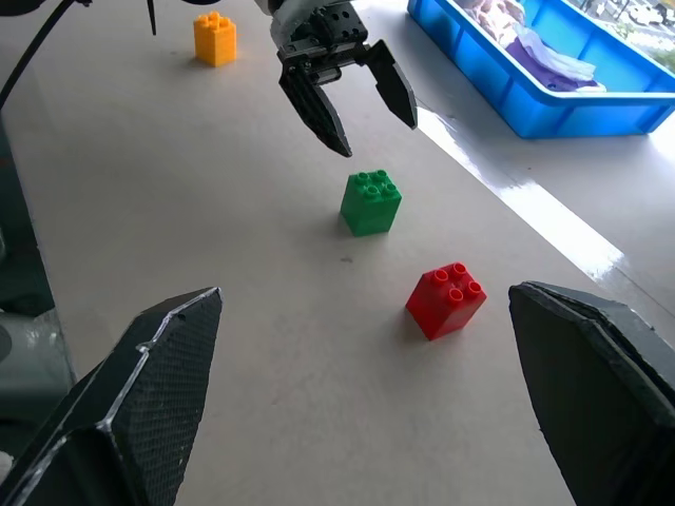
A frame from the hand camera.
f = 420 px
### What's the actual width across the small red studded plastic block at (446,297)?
1.8 inches

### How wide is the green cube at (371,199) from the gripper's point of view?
1.8 inches

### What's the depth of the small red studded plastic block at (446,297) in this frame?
9.8 inches

